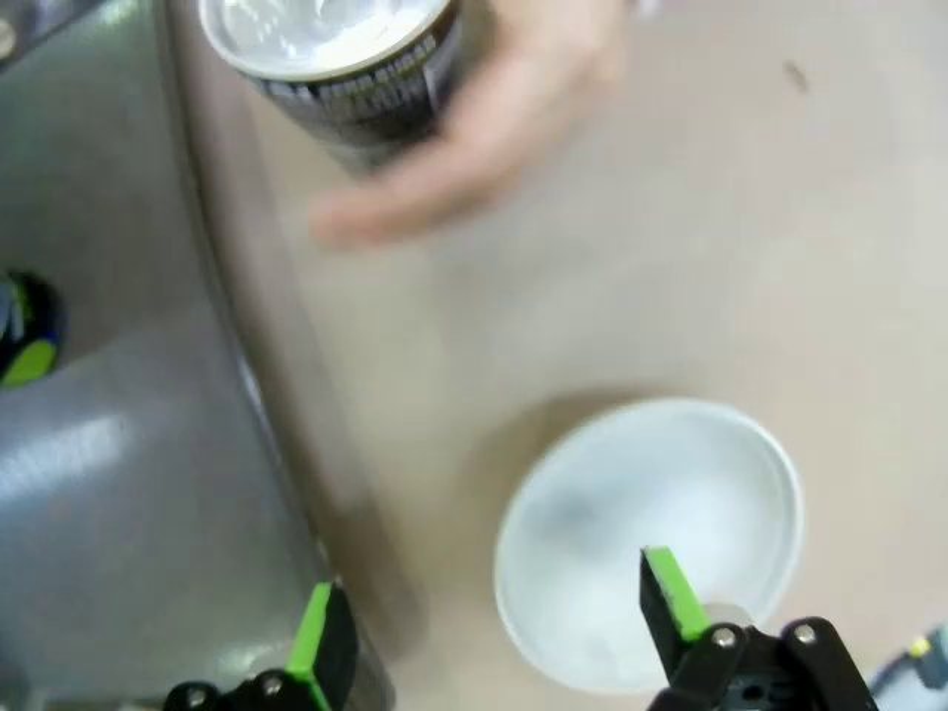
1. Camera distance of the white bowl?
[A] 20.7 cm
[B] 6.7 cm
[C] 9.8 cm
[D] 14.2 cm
[A]
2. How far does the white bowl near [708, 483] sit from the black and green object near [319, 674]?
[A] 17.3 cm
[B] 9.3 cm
[A]
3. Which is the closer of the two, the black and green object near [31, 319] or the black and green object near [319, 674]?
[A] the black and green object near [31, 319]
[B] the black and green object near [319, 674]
[B]
